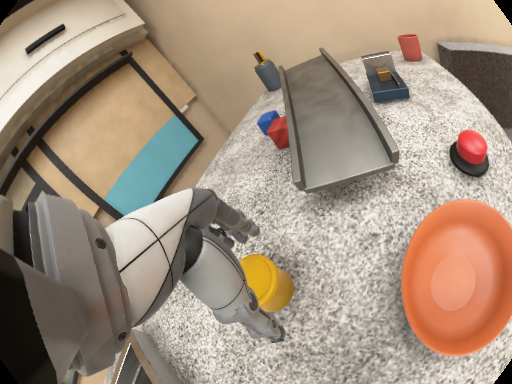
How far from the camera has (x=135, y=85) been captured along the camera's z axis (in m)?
0.897

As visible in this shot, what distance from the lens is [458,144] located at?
0.471 feet

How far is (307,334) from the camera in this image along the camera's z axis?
16.7 centimetres

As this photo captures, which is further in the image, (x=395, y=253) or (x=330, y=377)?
(x=395, y=253)

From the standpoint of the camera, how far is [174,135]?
3.789 ft

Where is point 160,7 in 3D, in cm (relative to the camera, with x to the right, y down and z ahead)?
(-64.9, -125.4, 66.9)

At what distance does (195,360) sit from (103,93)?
132.6 cm

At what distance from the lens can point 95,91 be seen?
0.691m

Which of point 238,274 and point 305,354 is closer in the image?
point 238,274

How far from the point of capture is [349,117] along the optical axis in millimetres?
252

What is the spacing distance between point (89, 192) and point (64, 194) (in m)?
0.161

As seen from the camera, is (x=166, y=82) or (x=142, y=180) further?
(x=166, y=82)

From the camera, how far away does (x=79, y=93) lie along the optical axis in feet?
1.882

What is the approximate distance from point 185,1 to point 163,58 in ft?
1.650

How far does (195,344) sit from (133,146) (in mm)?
1099

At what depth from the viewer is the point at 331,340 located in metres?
0.147

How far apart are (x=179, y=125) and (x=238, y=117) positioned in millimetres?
466

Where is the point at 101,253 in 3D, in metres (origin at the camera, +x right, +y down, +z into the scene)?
(-0.045, 0.018, 0.038)

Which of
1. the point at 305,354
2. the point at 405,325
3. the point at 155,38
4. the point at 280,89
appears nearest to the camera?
the point at 405,325

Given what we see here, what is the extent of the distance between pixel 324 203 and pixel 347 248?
0.286 ft

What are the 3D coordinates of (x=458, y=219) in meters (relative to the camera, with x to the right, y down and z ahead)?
(0.220, 0.030, 0.110)

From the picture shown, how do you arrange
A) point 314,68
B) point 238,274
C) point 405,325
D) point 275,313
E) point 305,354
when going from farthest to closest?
point 314,68 > point 275,313 > point 305,354 > point 405,325 > point 238,274

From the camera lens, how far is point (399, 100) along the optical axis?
1.012 ft
